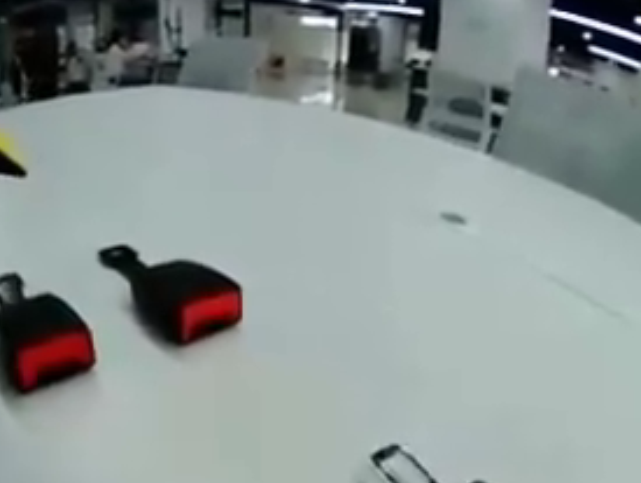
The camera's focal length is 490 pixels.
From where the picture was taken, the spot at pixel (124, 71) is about 5.03 m away.
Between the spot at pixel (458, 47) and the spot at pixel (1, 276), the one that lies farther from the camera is the spot at pixel (458, 47).
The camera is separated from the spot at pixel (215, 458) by 0.21 m.
